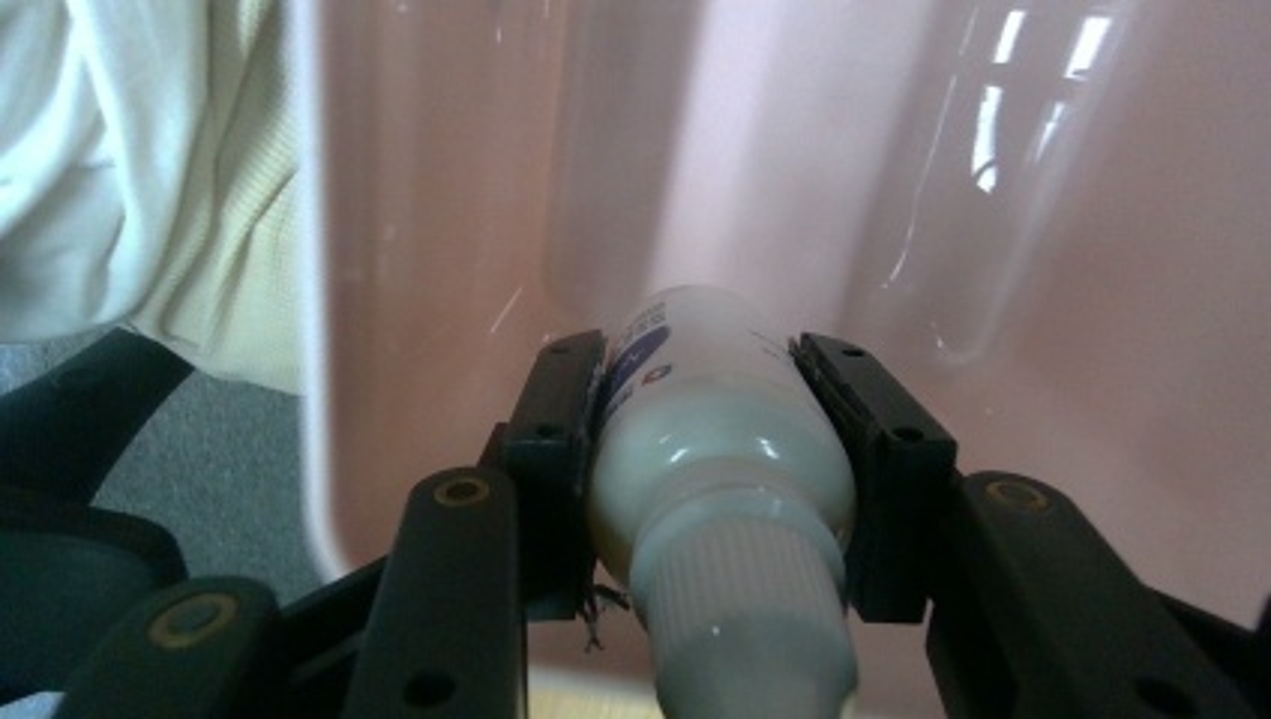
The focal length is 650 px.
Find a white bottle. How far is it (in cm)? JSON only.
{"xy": [720, 501], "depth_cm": 6.7}
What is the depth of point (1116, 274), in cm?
16.8
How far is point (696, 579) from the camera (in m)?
0.061
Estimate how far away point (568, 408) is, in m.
0.084
